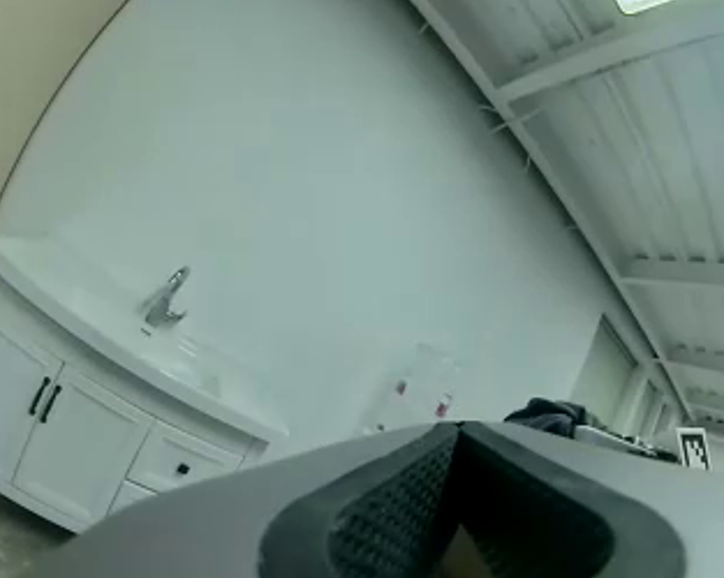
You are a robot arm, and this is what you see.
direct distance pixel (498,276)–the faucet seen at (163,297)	6.1 ft.
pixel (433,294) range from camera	6.4 ft.
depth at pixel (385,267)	6.0 ft.
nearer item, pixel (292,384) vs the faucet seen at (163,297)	The faucet seen at (163,297).
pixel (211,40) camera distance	4.4 ft.
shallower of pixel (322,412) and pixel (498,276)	Pixel (322,412).
